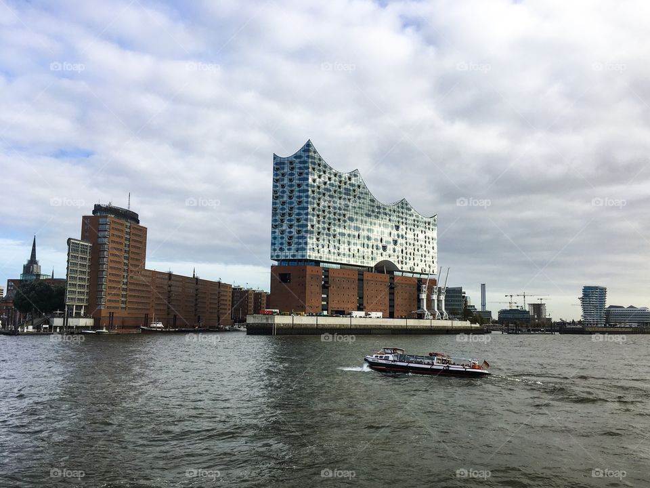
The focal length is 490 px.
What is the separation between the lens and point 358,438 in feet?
89.6

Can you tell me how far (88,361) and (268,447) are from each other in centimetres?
4785

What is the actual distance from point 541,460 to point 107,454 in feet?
69.4

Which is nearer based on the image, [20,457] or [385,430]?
[20,457]

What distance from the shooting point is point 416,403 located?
3806 centimetres

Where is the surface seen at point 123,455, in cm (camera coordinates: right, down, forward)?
(-970, 1019, 2378)

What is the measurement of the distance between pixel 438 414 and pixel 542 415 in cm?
724

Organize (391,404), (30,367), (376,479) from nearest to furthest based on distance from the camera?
(376,479), (391,404), (30,367)

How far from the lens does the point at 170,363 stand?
2547 inches

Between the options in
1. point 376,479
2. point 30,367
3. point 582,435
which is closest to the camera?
point 376,479

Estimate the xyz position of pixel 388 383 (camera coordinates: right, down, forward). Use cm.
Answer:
(620, 1362, 4831)

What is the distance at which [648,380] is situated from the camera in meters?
54.0

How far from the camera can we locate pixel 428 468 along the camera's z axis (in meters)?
22.8

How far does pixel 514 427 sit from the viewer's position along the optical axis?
30594 mm

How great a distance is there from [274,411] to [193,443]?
8690mm

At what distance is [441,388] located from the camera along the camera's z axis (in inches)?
1836

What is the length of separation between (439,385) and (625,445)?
2176 cm

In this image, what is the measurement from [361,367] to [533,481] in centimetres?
3977

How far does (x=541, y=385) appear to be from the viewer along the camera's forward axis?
4766 cm

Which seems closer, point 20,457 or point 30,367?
point 20,457

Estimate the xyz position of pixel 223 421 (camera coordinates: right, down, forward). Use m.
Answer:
(-6.39, 11.11, 30.97)

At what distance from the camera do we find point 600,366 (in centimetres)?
6950

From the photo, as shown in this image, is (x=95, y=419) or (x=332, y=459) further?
(x=95, y=419)
